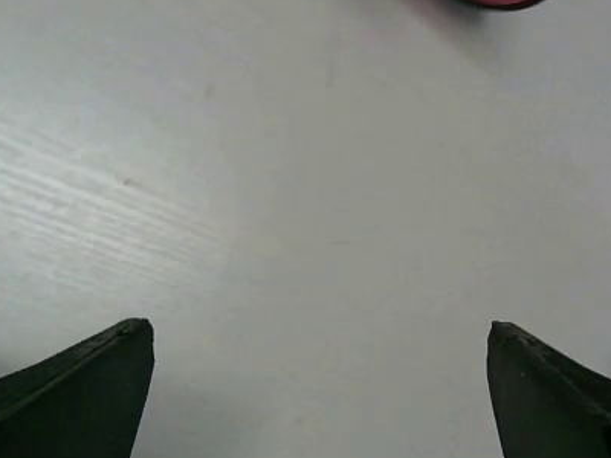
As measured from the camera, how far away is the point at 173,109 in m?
0.244

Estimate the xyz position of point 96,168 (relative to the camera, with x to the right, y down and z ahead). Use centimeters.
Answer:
(-7.6, -2.2, 22.5)

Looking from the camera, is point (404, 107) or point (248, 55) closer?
point (248, 55)

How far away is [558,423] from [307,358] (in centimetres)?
17.9

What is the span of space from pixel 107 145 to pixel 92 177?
1.4 cm

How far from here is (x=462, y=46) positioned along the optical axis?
1.144 feet

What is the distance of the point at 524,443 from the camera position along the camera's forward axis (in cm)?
11.4

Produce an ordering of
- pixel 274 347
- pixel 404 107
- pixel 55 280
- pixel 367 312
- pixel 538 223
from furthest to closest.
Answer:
pixel 538 223
pixel 404 107
pixel 367 312
pixel 274 347
pixel 55 280

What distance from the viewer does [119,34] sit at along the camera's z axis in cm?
23.5

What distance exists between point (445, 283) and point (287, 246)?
0.103 m

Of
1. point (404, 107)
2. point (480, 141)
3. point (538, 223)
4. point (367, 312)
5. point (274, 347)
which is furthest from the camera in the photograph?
point (538, 223)

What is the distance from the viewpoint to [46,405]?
0.098 metres

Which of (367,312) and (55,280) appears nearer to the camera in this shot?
(55,280)

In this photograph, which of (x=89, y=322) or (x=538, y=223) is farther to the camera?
(x=538, y=223)

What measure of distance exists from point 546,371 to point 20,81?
7.62 inches

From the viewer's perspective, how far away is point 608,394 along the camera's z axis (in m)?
0.091

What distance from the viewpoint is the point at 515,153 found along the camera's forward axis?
0.370 metres

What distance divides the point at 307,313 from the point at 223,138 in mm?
85

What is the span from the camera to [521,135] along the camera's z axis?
0.374 m

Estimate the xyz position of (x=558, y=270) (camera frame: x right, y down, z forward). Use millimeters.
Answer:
(167, 28, 386)

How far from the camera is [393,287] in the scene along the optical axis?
0.989 feet

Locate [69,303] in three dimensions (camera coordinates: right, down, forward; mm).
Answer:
(-83, 26, 214)

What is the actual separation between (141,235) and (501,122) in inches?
9.25
